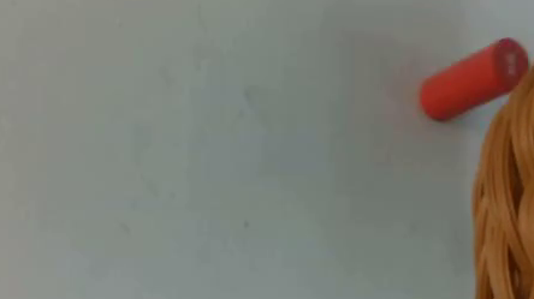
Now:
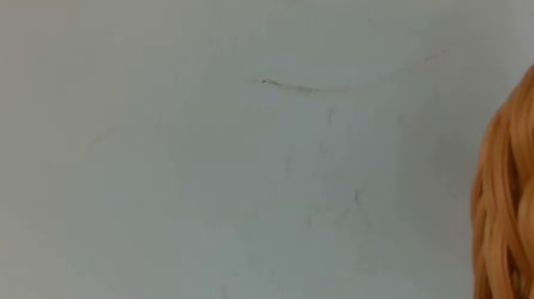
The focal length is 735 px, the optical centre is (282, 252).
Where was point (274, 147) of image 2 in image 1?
[152, 57]
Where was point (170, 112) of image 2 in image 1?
[24, 39]
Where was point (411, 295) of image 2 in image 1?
[332, 188]
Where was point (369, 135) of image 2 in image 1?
[255, 24]
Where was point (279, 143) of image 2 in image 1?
[157, 52]
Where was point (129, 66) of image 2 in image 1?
out of view
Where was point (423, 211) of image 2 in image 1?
[329, 97]
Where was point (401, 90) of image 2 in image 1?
out of view
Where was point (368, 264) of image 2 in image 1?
[280, 164]
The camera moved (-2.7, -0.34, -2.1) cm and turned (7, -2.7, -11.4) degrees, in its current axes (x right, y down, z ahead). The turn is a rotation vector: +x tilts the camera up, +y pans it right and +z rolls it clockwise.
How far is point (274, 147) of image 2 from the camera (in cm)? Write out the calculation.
Match in image 1: (152, 57)
Lens distortion: small
Corrected for the turn = (152, 57) rotated by (-7, 2.7, 11.4) degrees = (221, 133)
Disparity in x = 221 - 274 = -53 px
Pixels from centre = 221 - 282 = -61 px
Depth = (focal length * move right - pixels from centre * move ahead) / disparity = (735 * (-2.7) - (-61) * (-2.1)) / (-53) = (-1984.5 - 128.1) / (-53) = -2112.6 / (-53) = 39.9 cm
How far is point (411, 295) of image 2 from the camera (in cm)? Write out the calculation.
Match in image 1: (332, 188)
Lens distortion: small
Corrected for the turn = (332, 188) rotated by (-7, 2.7, 11.4) degrees = (369, 292)
Disparity in x = 369 - 411 = -42 px
Pixels from centre = 369 - 282 = 87 px
Depth = (focal length * move right - pixels from centre * move ahead) / disparity = (735 * (-2.7) - 87 * (-2.1)) / (-42) = (-1984.5 - (-182.7)) / (-42) = -1801.8 / (-42) = 42.9 cm
